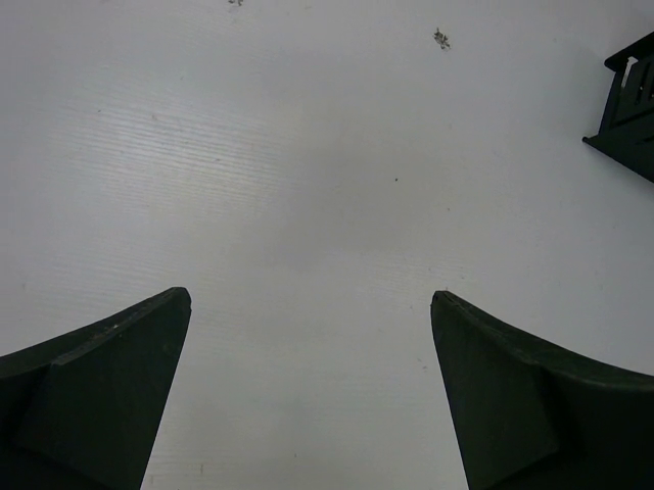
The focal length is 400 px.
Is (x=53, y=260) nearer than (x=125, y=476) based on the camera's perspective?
No

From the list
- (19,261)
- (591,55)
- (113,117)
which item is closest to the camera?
(19,261)

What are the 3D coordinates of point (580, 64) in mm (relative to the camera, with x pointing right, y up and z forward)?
(282, 204, 431)

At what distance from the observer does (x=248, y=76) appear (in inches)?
13.27

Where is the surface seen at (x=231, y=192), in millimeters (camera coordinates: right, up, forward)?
(-74, 48, 324)

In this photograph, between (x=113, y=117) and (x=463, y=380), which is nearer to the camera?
(x=463, y=380)

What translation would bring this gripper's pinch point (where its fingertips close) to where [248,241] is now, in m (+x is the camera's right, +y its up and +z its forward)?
(-0.055, 0.025, 0.174)

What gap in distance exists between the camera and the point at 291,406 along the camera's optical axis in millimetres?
320

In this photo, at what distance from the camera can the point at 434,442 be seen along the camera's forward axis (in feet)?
1.14

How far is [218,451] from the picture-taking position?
303 mm

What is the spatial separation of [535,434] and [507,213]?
35.0cm

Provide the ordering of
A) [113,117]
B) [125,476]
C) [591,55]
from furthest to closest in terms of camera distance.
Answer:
1. [591,55]
2. [113,117]
3. [125,476]

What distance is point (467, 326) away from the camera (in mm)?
110

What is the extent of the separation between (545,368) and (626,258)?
0.45 meters

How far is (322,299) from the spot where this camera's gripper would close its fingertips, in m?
0.19

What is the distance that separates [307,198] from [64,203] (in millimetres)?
184

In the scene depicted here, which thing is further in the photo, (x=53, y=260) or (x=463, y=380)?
(x=53, y=260)

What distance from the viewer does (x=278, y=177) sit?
33.5 centimetres

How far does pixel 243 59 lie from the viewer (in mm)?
337

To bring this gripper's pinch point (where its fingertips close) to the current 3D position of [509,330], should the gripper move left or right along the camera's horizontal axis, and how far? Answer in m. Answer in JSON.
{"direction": "right", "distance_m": 0.053}

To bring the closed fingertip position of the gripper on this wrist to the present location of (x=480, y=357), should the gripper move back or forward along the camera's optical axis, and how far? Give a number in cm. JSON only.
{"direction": "back", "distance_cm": 4.8}

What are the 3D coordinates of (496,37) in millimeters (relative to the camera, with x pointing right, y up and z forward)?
(178, 220, 406)

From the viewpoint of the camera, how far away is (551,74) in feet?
1.38

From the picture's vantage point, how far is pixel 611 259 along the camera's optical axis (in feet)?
1.36

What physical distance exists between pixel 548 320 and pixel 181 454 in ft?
1.15

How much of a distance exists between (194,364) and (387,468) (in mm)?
183

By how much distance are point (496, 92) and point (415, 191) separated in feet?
0.47
